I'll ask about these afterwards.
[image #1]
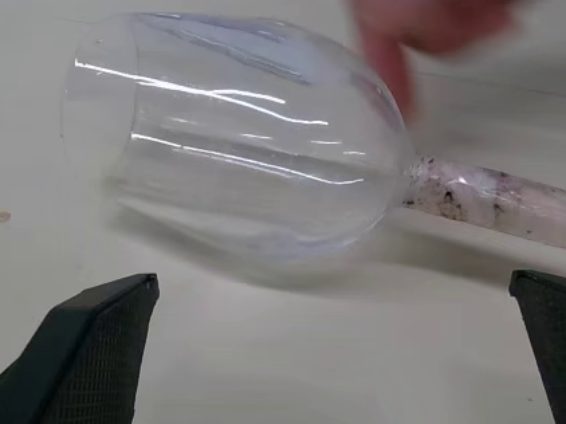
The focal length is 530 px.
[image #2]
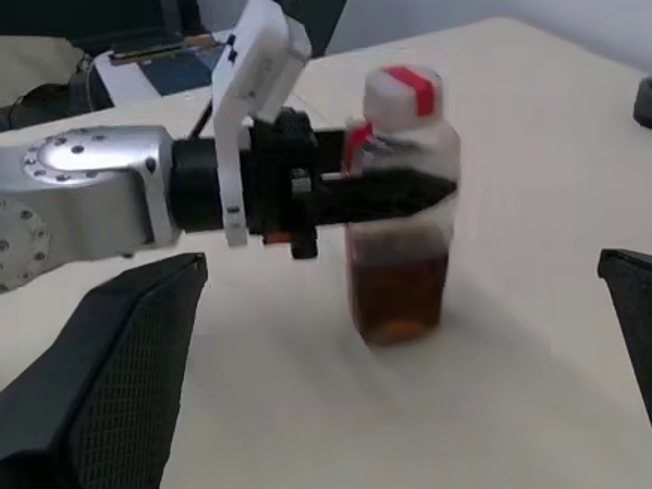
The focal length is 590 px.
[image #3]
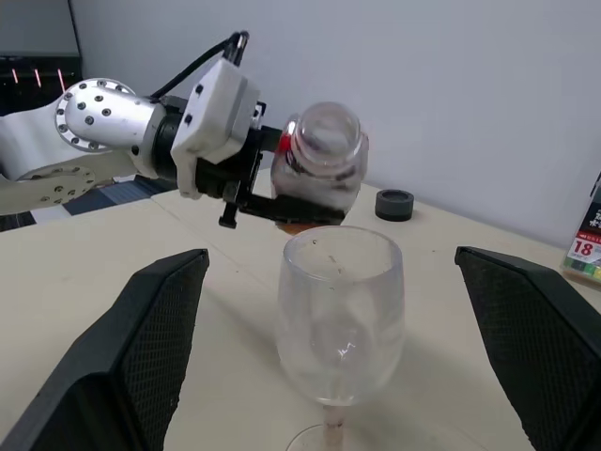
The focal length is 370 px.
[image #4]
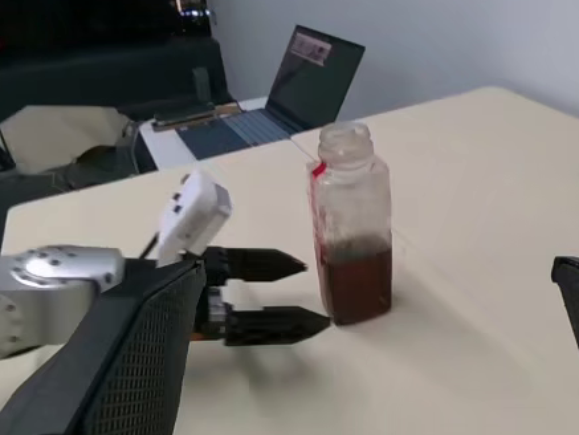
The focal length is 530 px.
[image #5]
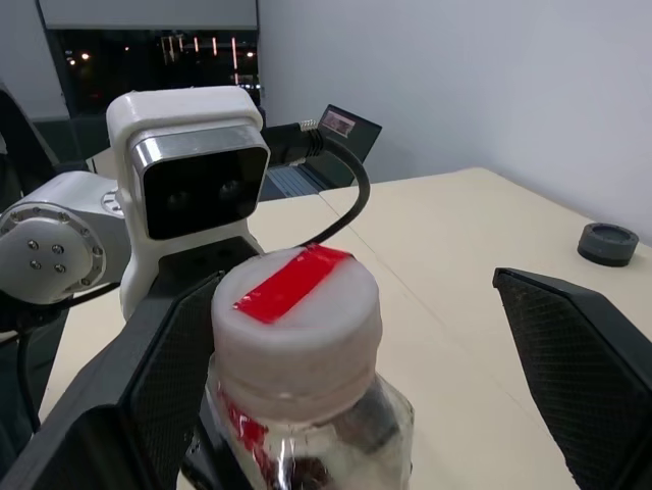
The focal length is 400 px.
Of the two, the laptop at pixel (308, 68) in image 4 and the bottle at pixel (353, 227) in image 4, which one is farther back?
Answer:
laptop
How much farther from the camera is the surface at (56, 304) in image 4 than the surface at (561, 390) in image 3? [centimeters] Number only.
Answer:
25.1
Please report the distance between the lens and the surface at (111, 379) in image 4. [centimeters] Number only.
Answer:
6.5
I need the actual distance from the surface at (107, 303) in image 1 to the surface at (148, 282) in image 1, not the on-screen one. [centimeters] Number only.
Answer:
1.9
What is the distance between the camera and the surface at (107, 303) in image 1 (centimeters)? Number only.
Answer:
8.0
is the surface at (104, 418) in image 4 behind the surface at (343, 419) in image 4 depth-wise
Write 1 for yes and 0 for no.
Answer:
0
